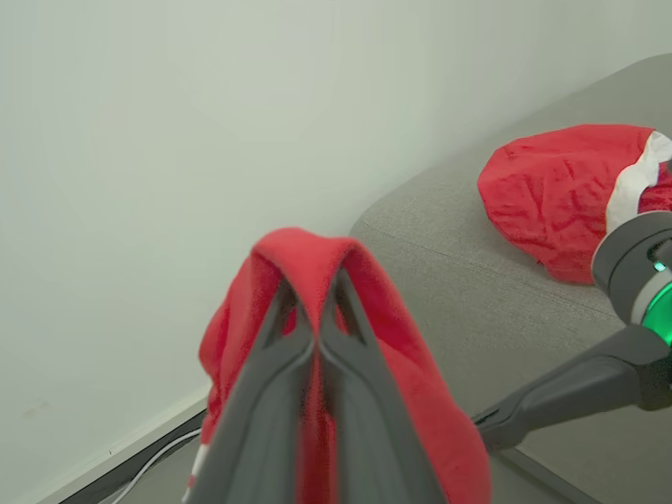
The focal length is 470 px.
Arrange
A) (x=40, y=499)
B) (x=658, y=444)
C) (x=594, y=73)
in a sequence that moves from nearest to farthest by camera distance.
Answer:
(x=658, y=444), (x=40, y=499), (x=594, y=73)

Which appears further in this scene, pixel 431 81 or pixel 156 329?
pixel 431 81

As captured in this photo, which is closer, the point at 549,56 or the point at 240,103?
the point at 240,103

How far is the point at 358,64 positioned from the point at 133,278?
1.488 ft

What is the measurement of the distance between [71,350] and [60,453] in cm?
15.2

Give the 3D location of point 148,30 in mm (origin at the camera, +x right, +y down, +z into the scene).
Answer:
(-210, -249, 506)

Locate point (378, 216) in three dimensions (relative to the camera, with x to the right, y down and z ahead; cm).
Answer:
(5.5, -4.8, 63.2)

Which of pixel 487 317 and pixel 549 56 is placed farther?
pixel 549 56

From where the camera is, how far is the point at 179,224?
0.60m

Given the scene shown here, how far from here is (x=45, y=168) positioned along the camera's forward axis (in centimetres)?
47.7

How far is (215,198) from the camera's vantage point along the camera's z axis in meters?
0.63

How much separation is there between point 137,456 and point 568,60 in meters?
1.19

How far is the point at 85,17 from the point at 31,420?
1.565 feet

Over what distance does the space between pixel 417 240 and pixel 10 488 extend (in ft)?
1.97

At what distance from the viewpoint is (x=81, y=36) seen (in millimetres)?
462

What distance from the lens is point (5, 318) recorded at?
1.618ft

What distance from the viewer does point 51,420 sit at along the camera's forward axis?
0.56 m

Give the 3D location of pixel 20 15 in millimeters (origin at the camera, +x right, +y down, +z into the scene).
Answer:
(-305, -230, 422)

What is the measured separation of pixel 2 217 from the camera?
463 millimetres

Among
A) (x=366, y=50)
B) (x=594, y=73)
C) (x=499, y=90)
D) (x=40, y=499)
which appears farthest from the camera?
(x=594, y=73)

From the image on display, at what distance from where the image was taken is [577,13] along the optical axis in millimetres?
1062

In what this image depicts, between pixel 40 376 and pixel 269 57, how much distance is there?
0.50m

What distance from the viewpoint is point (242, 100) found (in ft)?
2.00
